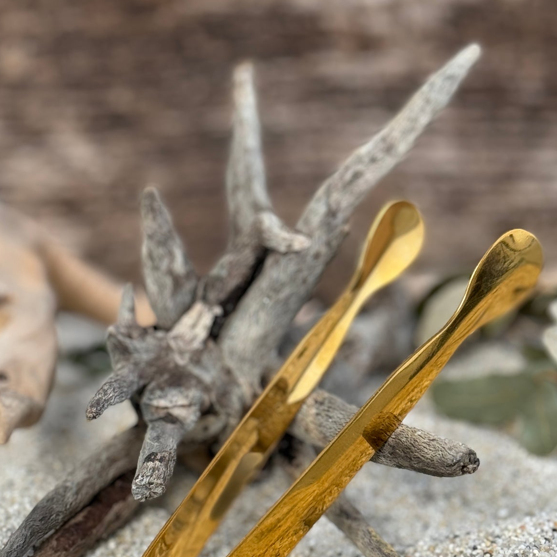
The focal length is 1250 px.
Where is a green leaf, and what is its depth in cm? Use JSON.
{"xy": [484, 398], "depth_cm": 33.8}
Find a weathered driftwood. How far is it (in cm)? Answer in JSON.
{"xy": [236, 328], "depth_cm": 29.7}
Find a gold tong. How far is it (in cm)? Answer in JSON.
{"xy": [341, 453], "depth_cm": 25.4}
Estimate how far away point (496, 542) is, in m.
0.268
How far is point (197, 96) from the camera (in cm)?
42.7
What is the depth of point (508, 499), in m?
0.300
